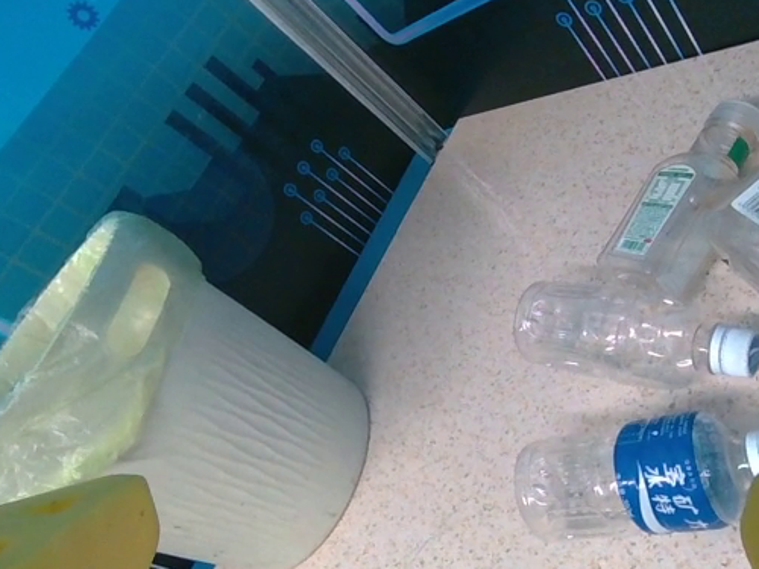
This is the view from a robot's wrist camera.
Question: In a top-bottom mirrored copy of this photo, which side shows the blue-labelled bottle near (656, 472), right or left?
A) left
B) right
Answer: B

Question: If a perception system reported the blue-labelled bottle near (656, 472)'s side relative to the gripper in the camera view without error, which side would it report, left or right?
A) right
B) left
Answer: A

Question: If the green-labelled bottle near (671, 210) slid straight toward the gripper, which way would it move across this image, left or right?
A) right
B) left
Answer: B

